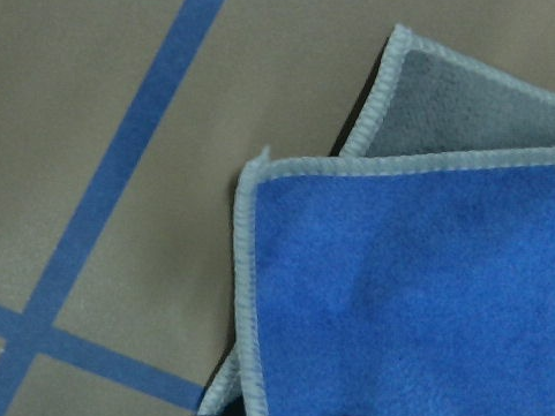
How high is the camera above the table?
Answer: 16.3 centimetres.
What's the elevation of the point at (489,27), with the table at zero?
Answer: 0.0 centimetres.
